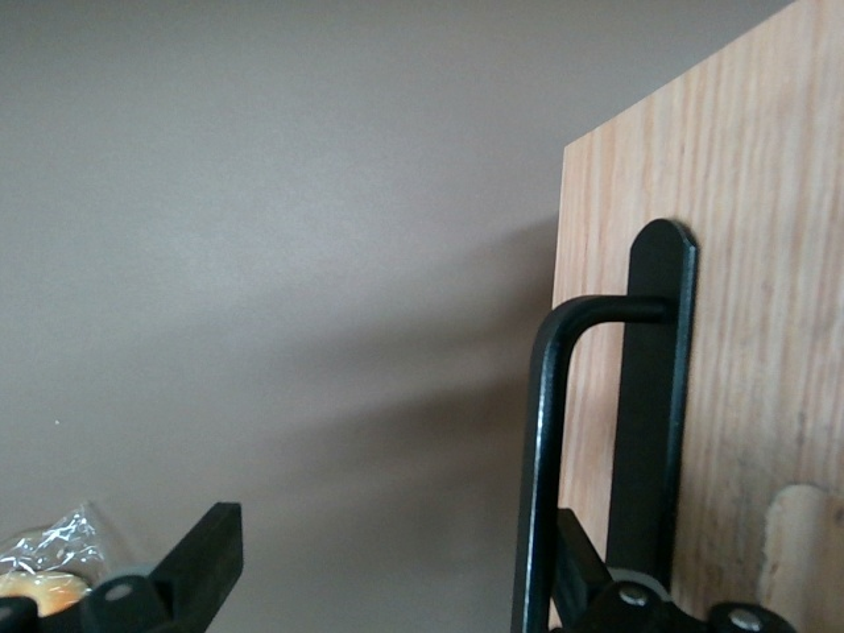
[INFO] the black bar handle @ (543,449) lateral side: Right.
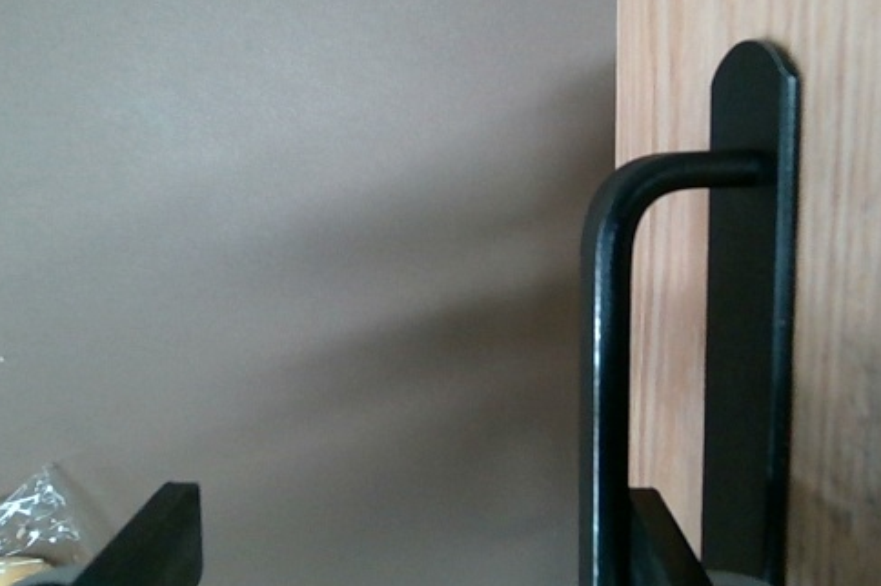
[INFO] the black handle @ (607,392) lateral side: Right.
